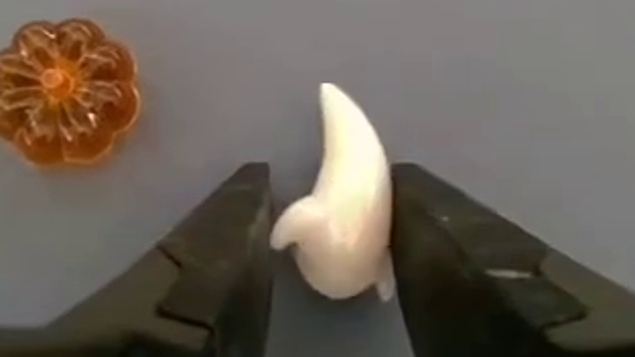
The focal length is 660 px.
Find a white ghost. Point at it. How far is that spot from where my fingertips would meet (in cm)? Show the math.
Where the fingertips would meet: at (325, 204), depth ≈ 10.9 cm
White ghost: at (341, 220), depth ≈ 9.4 cm
Ahead = object depth - fingertip depth = 9.4 - 10.9 = -1.5 cm
Right of the fingertips ≈ 0.1 cm
Down from the fingertips ≈ 0.0 cm
Straight-line distance = √(ahead² + right² + down²) = √((-1.5)² + 0.1² + 0.0²) = 1.5 cm
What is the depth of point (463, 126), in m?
0.11
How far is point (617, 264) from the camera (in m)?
0.11
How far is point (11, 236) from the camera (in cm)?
10.1
